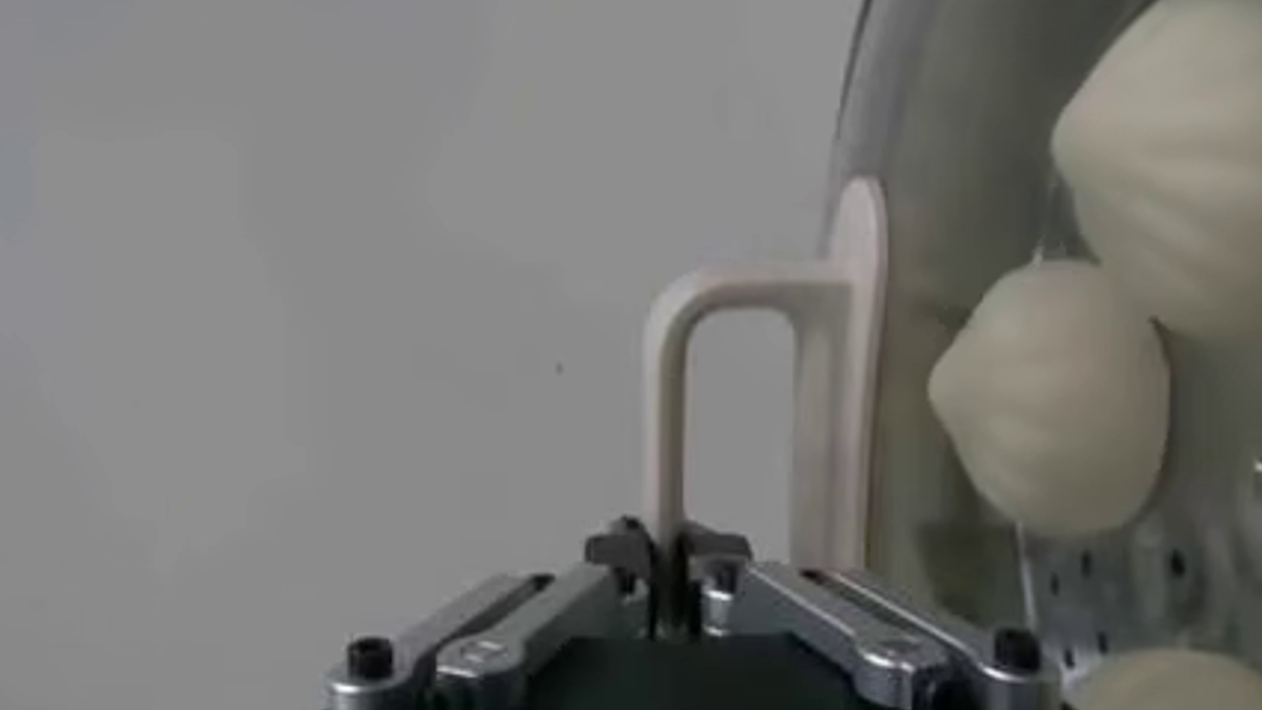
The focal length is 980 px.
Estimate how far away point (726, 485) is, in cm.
55.9
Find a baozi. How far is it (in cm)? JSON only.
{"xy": [1049, 387], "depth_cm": 25.2}
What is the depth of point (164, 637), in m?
0.58
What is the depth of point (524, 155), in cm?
51.8
